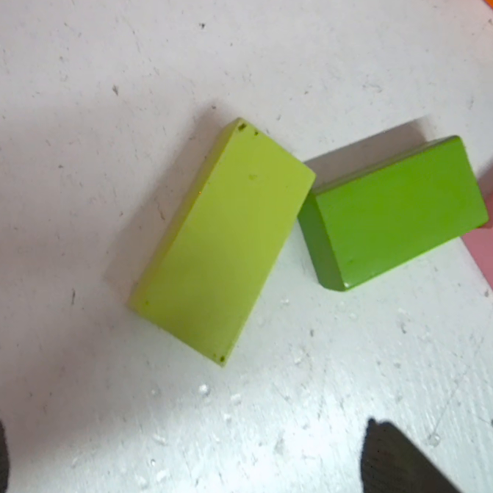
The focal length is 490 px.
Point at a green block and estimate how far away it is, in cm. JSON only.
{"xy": [209, 267], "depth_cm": 13.6}
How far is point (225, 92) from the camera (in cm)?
15.9
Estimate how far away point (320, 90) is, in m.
0.17
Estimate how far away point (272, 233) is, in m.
0.14
